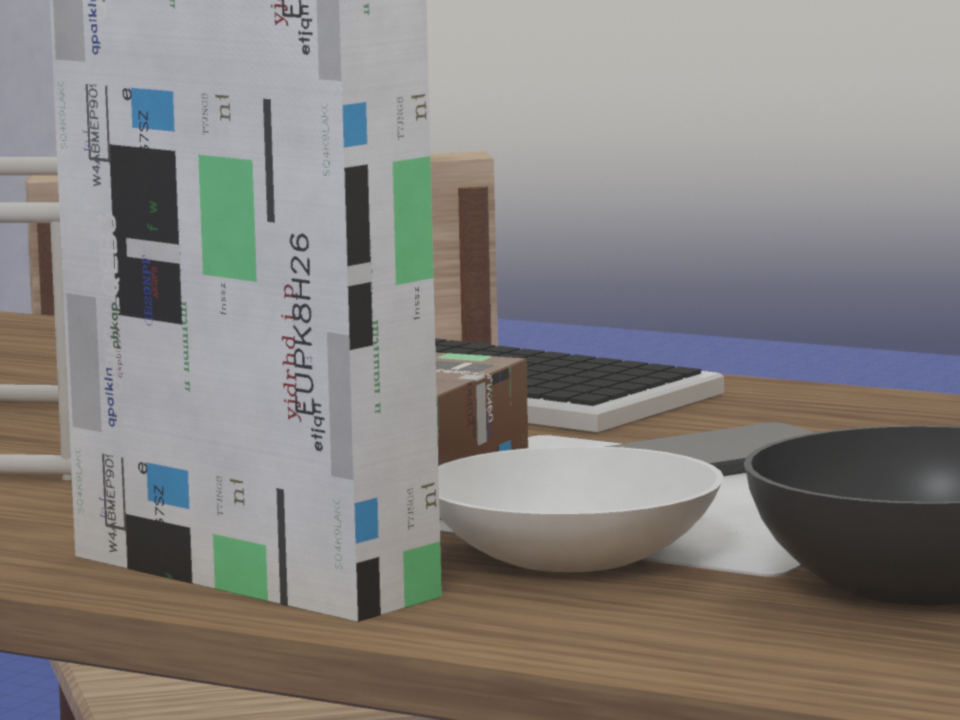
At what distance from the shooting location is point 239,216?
4.811 ft

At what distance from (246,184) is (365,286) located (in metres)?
0.08

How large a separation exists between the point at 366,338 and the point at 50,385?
55.0cm

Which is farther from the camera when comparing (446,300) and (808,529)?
(446,300)

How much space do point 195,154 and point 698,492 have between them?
0.29 metres

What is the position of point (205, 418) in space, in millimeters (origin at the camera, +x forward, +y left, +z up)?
(1503, 126, -27)

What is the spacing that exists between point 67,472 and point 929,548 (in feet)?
1.75

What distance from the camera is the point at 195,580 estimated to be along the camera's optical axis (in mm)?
1525

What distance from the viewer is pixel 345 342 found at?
4.699 ft

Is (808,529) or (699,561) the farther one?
(699,561)

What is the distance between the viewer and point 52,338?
85.58 inches

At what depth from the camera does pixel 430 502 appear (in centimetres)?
148.0

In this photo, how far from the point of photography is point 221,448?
1.50m

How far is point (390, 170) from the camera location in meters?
1.44

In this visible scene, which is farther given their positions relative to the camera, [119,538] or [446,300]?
[446,300]

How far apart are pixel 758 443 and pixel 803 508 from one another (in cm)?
32.4

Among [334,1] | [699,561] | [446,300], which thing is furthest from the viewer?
[446,300]

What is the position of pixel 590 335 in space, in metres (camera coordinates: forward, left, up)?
(6.778, -0.229, 0.051)

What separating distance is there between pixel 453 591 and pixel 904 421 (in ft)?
1.43

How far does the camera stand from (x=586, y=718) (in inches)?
53.74

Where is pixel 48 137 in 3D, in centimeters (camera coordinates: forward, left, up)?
(653.5, 86.2, 44.4)

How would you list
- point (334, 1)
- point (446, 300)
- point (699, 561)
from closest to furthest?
point (334, 1) < point (699, 561) < point (446, 300)

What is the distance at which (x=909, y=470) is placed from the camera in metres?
1.56
